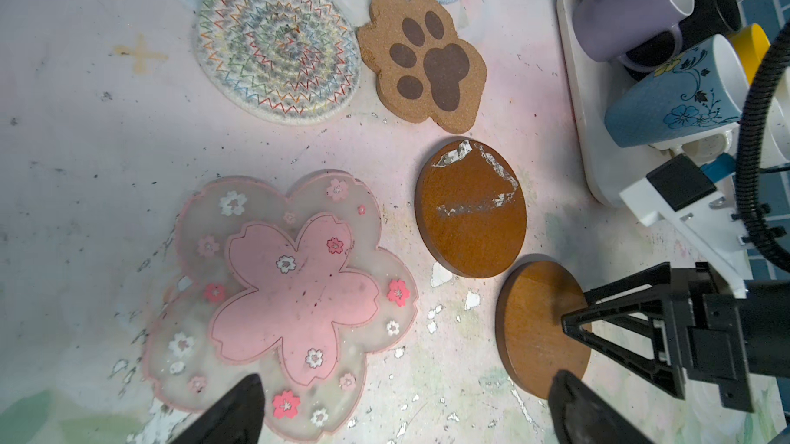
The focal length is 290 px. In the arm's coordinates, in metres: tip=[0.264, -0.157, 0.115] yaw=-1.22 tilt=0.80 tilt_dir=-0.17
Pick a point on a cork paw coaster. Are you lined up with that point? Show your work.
Cork paw coaster: at (429, 68)
Going straight down, the gripper lands at: (328, 333)
Error right in the image: about 0.074 m
Error up in the image: about 0.197 m
Image right, in the arm's axes = (cos(yaw), sin(yaw)) = (cos(-1.22), sin(-1.22)) = (0.344, -0.939)
Image up, in the arm's axes = (-sin(yaw), cos(yaw)) = (0.939, 0.344)
Move = error right * image right + error up * image up = 0.074 * (0.344, -0.939) + 0.197 * (0.939, 0.344) = (0.210, -0.002) m
Target = tip + move = (0.264, -0.157) + (0.210, -0.002) = (0.474, -0.159) m
Length of the move = sqrt(0.210^2 + (-0.002)^2) = 0.210 m
Lined up (within 0.02 m)? 0.210 >= 0.02, so no
